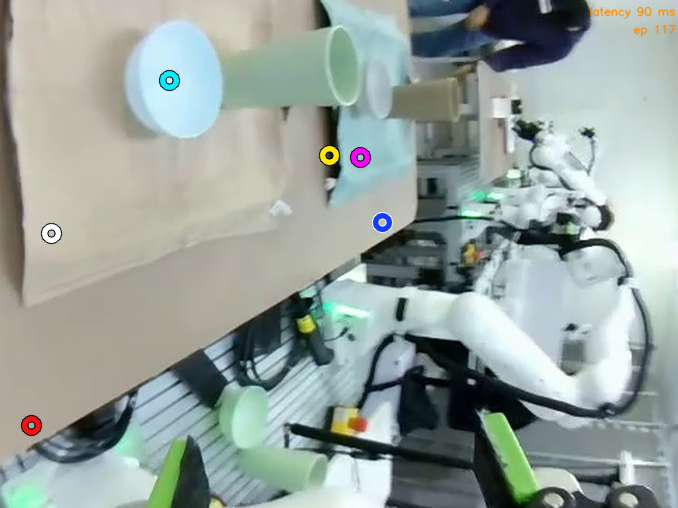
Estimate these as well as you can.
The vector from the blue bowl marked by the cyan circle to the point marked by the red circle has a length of 35.8 centimetres.
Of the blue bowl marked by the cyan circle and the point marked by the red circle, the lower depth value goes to the point marked by the red circle.
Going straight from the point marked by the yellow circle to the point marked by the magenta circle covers 6.7 centimetres.
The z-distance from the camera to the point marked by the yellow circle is 90.9 centimetres.
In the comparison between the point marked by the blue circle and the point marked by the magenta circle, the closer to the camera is the point marked by the magenta circle.
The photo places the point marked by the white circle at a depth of 39.4 centimetres.
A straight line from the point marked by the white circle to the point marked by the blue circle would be 80.7 centimetres long.
